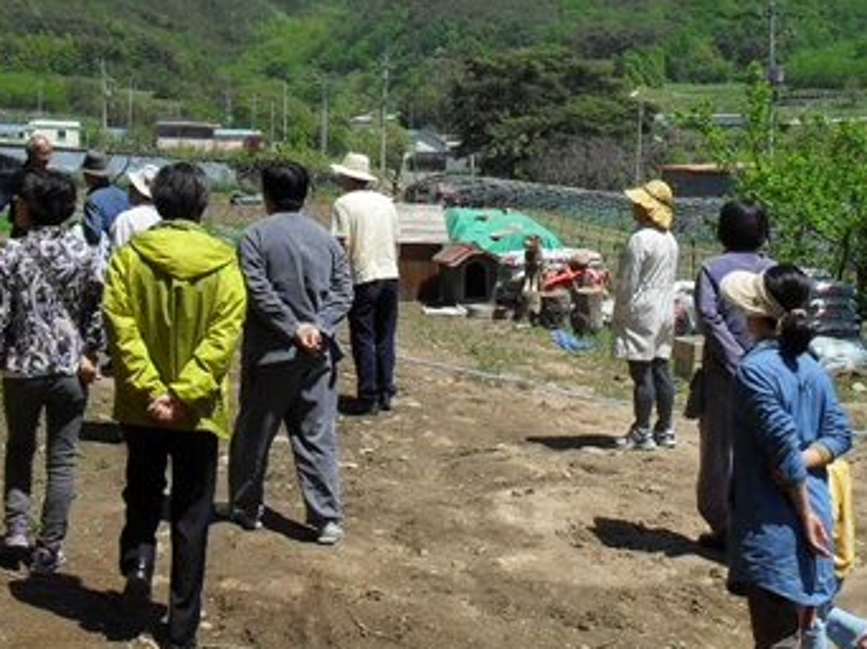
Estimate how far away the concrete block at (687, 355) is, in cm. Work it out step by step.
Edge pixels: (687, 336), (687, 381)
True size: about 38.8 cm
Size in pixels = 381 - 336 = 45 px
Focal length: about 1320 px
Distance = focal length * true size / size in pixels = 1320 * 38.8 / 45 = 1138.1 cm
